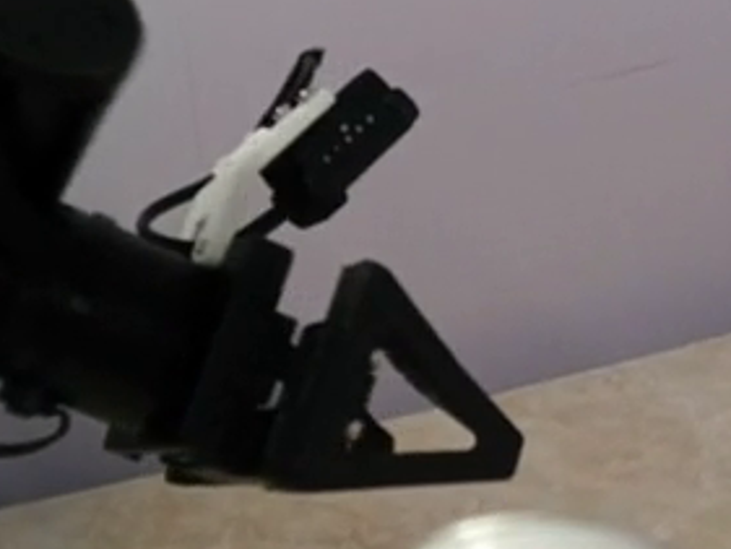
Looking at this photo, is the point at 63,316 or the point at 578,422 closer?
the point at 63,316

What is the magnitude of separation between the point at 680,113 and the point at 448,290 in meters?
0.194

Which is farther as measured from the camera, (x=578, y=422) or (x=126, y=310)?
(x=578, y=422)

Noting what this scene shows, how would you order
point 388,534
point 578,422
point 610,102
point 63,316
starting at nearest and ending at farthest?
1. point 63,316
2. point 388,534
3. point 578,422
4. point 610,102

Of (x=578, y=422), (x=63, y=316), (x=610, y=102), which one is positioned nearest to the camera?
(x=63, y=316)

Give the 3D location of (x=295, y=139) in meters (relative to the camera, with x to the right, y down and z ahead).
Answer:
(-0.022, -0.043, 0.420)

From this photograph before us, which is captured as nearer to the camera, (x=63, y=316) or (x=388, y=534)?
(x=63, y=316)

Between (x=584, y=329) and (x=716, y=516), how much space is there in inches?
10.03

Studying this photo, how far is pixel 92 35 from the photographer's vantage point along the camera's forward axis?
33.1 cm

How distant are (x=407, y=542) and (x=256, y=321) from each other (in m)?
0.308

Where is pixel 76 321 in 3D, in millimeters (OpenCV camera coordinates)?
(-81, 13, 375)

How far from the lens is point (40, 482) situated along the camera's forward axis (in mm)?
791

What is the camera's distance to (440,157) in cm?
81.0

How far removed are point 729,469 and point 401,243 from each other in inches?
9.83

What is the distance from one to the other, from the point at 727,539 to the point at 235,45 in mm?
382

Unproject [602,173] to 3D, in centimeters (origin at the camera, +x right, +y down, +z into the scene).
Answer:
(15.3, -6.5, 84.7)

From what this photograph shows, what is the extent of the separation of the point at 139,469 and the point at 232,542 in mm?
145

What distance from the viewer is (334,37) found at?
769mm

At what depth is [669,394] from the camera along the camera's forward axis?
77.7 centimetres

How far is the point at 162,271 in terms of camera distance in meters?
0.389

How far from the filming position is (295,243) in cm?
79.8

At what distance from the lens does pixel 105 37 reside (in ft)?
1.093

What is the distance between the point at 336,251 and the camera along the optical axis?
2.652 ft
